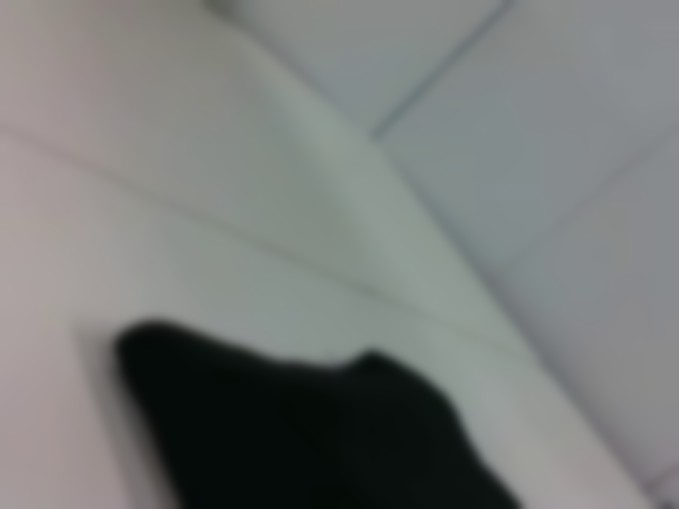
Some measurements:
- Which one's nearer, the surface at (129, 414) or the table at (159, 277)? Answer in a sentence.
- When the surface at (129, 414) and the table at (159, 277) are compared by distance to the camera, the closer is the surface at (129, 414).
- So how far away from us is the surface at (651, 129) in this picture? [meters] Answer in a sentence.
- Seen from the camera, the surface at (651, 129) lies at a depth of 0.928 m.
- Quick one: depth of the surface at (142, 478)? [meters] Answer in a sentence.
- From the lens, the surface at (142, 478) is about 0.247 m away.
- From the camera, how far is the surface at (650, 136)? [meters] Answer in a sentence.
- Relative to the camera, the surface at (650, 136) sits at a depth of 0.927 m.
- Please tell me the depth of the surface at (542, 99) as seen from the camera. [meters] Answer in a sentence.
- The camera sees the surface at (542, 99) at a depth of 1.028 m.
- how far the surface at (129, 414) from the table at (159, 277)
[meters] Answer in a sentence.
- The direct distance between the surface at (129, 414) and the table at (159, 277) works out to 0.104 m.
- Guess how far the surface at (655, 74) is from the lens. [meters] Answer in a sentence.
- The distance from the camera to the surface at (655, 74) comes out to 0.940 m.
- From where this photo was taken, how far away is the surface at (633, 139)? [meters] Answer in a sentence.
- Relative to the camera, the surface at (633, 139) sits at a depth of 0.939 m.
